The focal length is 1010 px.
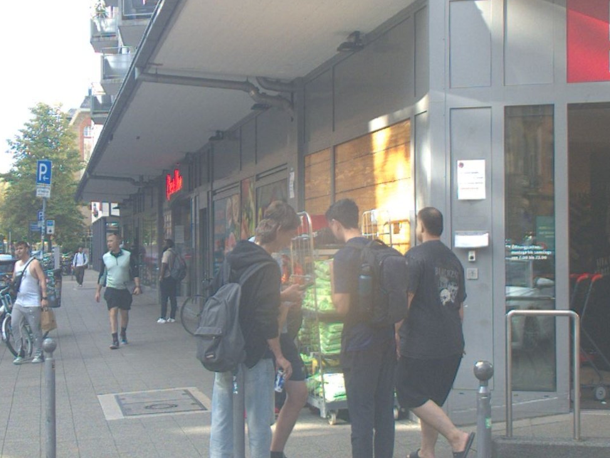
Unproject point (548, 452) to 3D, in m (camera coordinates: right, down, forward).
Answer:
(1.64, 1.44, 7.00)

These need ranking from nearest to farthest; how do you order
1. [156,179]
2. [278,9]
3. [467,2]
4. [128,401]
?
[467,2] → [278,9] → [128,401] → [156,179]

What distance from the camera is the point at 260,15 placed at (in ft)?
30.4

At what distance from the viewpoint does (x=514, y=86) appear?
26.8ft

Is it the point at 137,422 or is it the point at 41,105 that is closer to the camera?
the point at 137,422

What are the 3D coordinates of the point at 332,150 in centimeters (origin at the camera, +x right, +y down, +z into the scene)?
(30, -82, 1128)

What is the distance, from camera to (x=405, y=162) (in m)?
9.02

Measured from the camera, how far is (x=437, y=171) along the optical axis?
8246mm

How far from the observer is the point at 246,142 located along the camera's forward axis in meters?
16.2

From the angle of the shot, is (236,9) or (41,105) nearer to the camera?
(236,9)

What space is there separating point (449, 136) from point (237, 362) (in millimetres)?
3135

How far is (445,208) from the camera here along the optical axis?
22.9 feet

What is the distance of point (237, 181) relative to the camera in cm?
1672

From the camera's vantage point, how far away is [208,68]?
1190cm

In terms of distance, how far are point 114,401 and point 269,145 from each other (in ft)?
17.0

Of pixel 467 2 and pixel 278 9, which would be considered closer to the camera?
pixel 467 2

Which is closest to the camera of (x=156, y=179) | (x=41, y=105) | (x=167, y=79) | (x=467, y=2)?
(x=467, y=2)

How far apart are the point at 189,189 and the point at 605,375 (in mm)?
13497

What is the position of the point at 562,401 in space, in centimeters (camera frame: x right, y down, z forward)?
(199, 128, 809)

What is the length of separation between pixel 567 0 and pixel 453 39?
2.94 ft

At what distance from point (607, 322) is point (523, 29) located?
12.3 ft

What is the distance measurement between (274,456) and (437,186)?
2845 millimetres

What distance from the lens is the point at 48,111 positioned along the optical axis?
77341 mm
